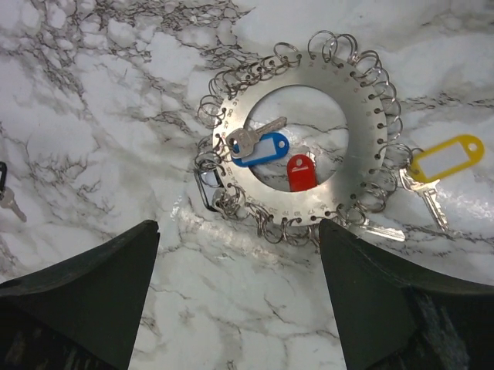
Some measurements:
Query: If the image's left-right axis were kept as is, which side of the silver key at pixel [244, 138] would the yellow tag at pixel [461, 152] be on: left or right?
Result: Right
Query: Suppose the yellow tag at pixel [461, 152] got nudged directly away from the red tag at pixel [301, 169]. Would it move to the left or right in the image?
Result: Right
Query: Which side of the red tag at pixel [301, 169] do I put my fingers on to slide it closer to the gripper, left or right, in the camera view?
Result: Right
